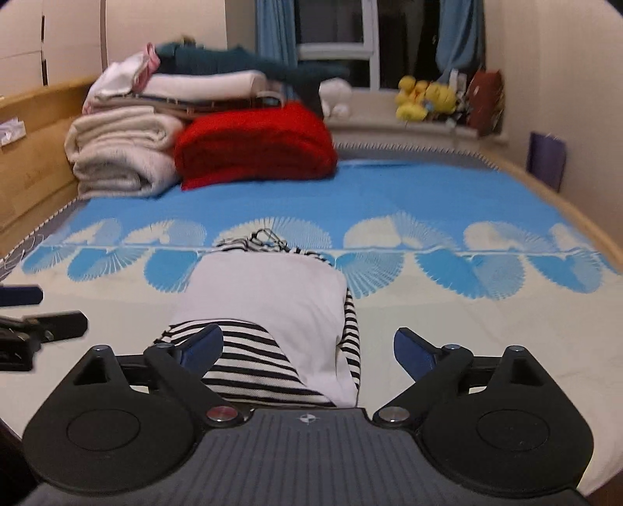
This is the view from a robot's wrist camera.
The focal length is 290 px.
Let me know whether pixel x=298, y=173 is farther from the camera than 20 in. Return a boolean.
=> true
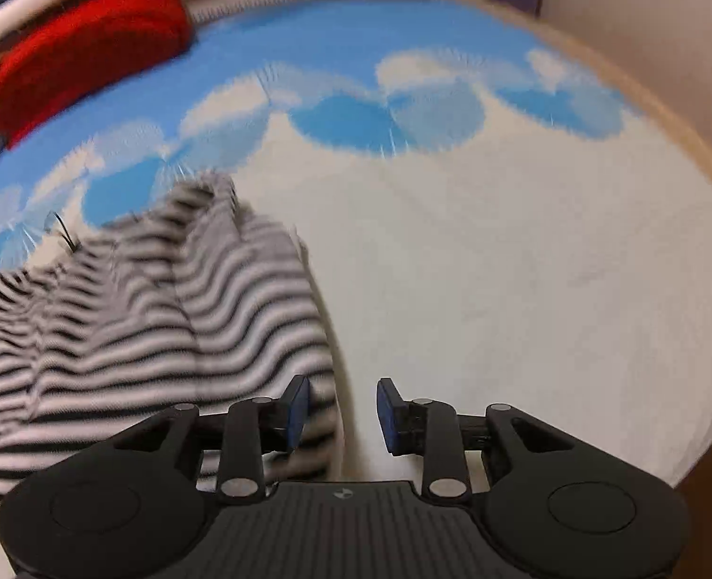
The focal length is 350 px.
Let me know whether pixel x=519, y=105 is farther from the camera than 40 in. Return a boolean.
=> false
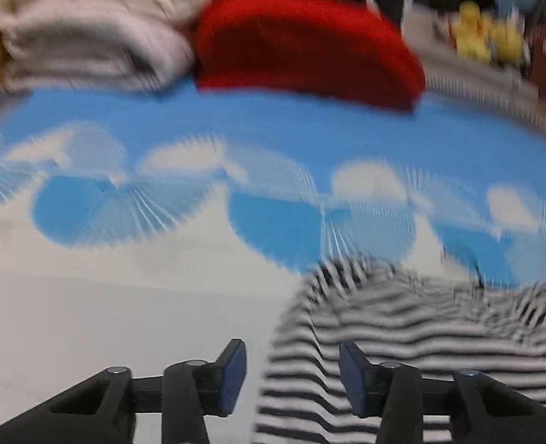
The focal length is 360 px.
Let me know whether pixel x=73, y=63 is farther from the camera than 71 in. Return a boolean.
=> false
